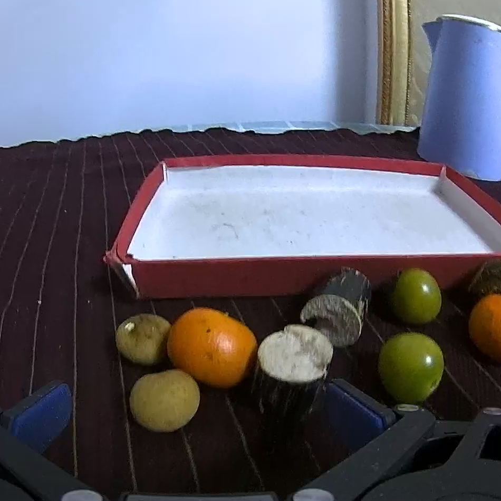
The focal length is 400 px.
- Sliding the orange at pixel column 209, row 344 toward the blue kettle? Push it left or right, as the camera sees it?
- Right.
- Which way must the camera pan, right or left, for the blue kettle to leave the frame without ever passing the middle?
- Left.
